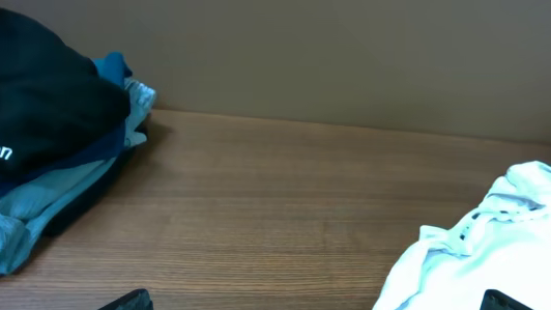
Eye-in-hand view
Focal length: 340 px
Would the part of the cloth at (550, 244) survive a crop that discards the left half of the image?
yes
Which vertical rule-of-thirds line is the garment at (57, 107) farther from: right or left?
right
